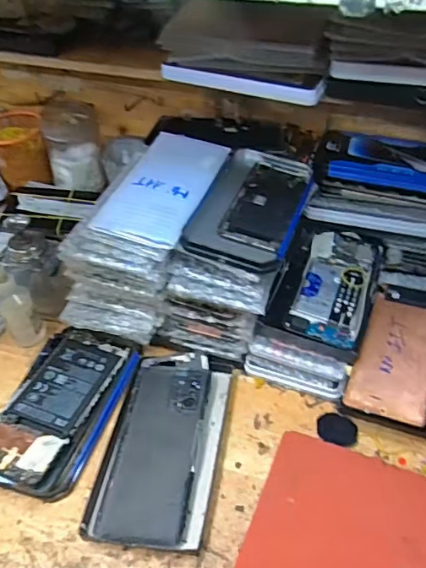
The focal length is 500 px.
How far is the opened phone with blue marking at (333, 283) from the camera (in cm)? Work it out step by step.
Opposite edges: (354, 233), (318, 341)
Physical size ≈ 12.5 cm
Size in the image = √((354 - 318)² + (341 - 233)²) = 114 px
Depth = focal length × physical size / size in the image = 500 × 12.5 / 114 = 54.8 cm
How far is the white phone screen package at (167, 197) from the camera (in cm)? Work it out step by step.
Opposite edges: (89, 227), (229, 150)
Physical size ≈ 16.4 cm
Size in the image = √((229 - 89)² + (227 - 150)²) = 160 px
Depth = focal length × physical size / size in the image = 500 × 16.4 / 160 = 51.2 cm
